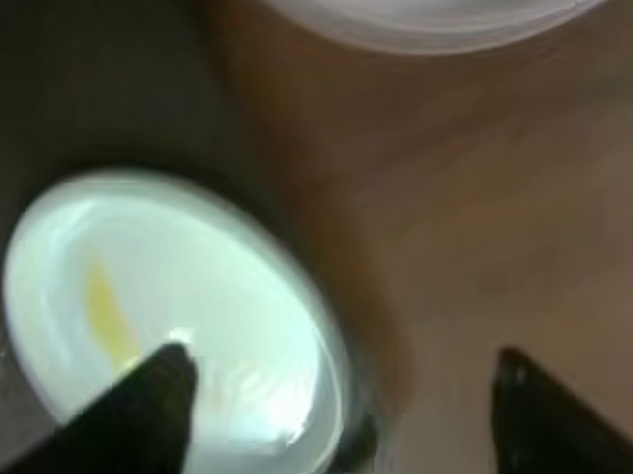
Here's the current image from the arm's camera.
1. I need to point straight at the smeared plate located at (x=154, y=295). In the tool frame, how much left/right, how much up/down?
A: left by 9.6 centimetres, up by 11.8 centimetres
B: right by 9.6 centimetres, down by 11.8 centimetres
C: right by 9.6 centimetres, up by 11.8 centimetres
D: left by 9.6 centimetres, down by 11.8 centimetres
D
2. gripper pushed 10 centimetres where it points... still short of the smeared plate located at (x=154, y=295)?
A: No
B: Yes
B
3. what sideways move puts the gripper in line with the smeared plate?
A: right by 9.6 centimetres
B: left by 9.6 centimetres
B
